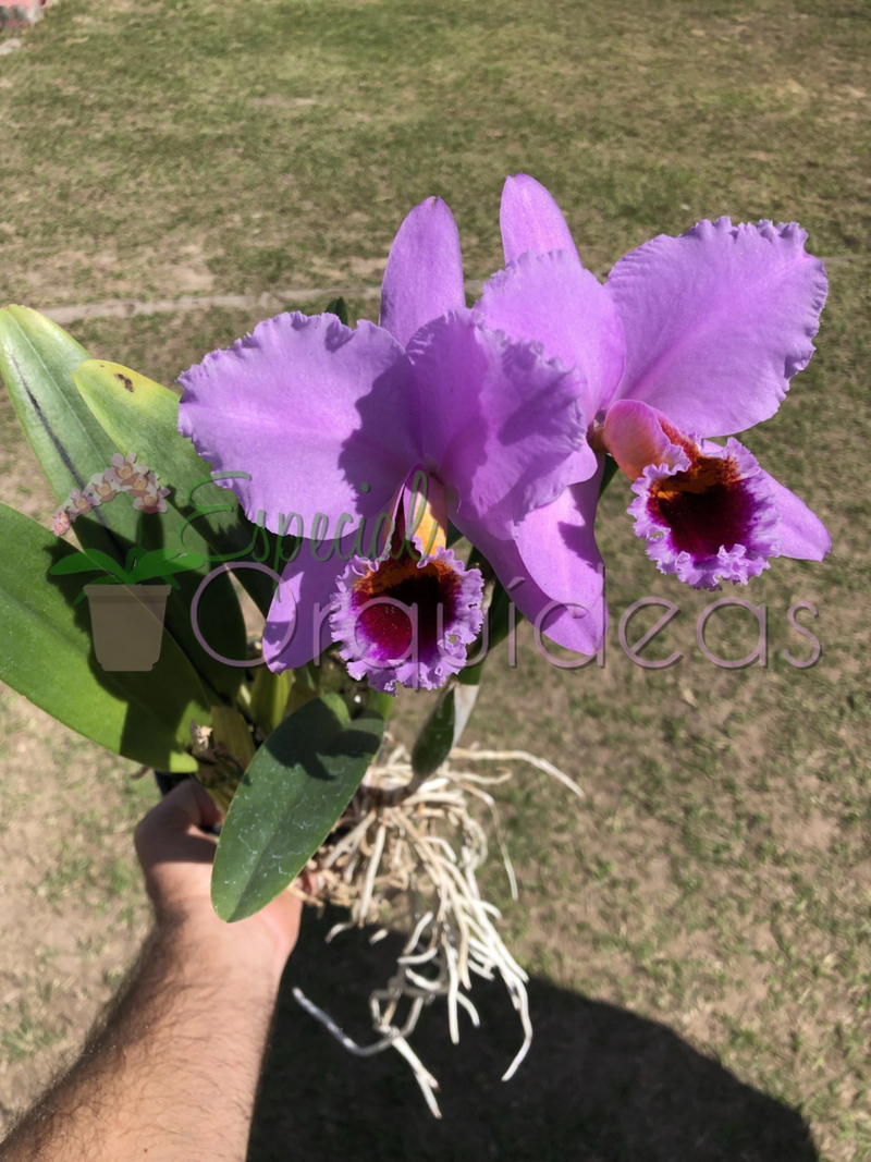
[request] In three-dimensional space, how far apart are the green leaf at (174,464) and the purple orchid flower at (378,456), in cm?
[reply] Straight line: 12.0 cm.
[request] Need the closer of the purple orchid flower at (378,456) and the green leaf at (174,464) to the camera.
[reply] The purple orchid flower is closest.
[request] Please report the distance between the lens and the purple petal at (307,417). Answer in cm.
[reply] 44.0 cm.
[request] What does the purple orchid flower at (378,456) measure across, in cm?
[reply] I'd say 15.7 cm.
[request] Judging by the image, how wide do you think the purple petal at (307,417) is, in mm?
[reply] Approximately 83 mm.
